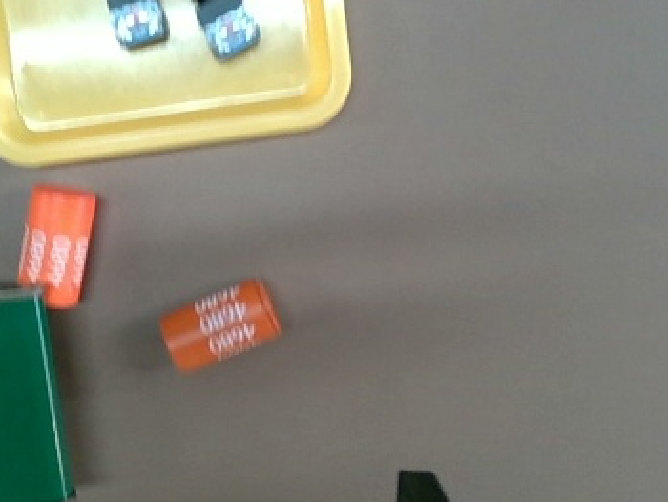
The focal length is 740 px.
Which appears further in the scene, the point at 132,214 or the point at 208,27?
the point at 132,214

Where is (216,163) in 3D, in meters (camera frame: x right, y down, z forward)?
(-0.087, -0.065, 0.539)

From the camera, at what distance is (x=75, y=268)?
0.514 meters

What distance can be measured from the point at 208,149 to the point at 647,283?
34.9 centimetres

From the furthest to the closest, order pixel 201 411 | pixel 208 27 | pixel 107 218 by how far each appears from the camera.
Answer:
pixel 201 411
pixel 107 218
pixel 208 27

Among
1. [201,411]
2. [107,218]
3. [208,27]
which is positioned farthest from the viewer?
[201,411]

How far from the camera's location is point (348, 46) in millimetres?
513

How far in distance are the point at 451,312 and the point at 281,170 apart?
0.555 feet

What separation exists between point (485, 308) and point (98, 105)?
0.329m

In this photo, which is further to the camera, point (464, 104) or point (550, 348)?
point (550, 348)

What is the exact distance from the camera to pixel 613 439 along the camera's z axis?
61.9 cm

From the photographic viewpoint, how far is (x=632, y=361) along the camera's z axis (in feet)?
1.997

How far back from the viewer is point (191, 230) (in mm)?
546

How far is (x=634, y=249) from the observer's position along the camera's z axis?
59.2cm

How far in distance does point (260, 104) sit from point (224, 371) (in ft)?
0.673

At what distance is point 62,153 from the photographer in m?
0.502

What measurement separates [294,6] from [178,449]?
0.348 meters

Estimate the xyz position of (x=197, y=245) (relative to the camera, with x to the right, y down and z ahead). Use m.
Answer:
(-0.103, -0.004, 0.548)

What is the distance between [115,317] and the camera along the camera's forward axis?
55.0 centimetres

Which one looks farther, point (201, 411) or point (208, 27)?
point (201, 411)

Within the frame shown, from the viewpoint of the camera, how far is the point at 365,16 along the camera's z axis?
53.3 cm

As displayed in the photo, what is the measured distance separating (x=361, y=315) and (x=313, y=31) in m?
0.215

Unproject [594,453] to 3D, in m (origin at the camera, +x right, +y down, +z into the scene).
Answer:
(0.203, 0.159, 0.619)
